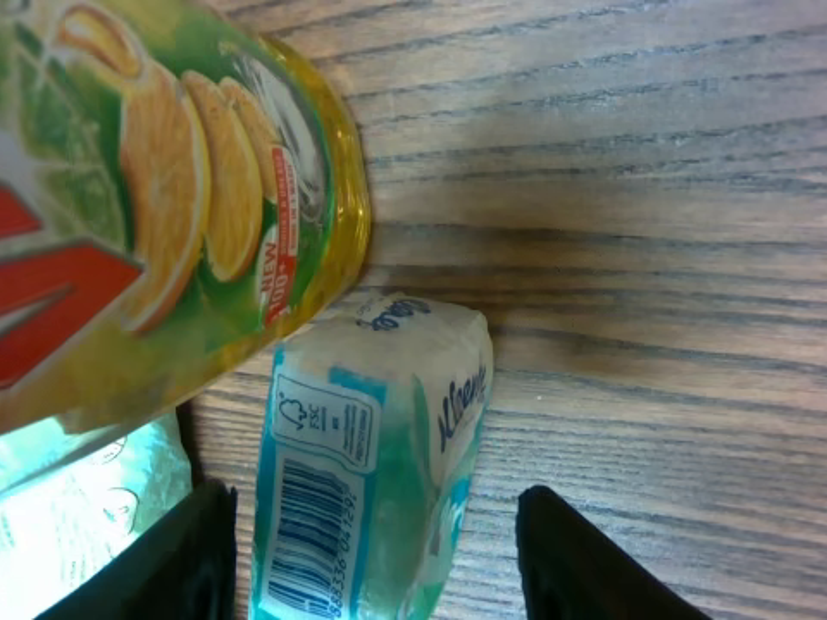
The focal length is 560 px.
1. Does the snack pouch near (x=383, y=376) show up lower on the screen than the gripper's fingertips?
no
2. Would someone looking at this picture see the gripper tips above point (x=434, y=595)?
yes
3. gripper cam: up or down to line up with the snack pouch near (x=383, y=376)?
up
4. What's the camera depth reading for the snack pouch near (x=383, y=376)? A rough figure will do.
8 centimetres
